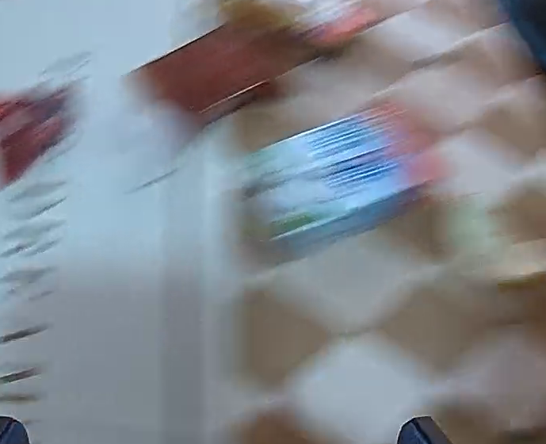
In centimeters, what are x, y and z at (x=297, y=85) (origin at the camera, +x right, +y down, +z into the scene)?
(1.7, -8.6, 29.6)

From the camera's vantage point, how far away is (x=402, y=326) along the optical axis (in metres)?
0.226

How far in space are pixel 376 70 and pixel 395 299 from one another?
156 mm

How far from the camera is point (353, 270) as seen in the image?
0.239 meters

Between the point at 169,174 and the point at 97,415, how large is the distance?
134mm

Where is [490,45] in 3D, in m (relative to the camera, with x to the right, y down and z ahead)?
(0.167, -0.136, 0.326)

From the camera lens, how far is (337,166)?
22.9 cm

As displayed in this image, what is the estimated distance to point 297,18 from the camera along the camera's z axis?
0.281m

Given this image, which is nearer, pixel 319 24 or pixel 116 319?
pixel 116 319

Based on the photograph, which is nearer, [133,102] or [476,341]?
[476,341]

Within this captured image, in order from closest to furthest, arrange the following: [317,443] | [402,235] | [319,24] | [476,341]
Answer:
[317,443], [476,341], [402,235], [319,24]

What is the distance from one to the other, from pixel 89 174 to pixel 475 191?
221 mm

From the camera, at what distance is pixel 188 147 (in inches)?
10.74

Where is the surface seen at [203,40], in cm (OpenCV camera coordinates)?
(-4.0, -11.4, 28.5)

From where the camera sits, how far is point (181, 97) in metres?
0.273

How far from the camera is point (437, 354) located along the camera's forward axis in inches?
8.65

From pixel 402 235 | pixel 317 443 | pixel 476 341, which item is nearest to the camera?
pixel 317 443

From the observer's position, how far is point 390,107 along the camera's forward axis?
29.0 centimetres

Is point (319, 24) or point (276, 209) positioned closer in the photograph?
point (276, 209)

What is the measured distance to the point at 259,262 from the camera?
0.787 ft

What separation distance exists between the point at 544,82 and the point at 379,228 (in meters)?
0.927

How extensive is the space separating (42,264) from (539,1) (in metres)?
0.951

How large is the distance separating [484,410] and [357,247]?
0.104m
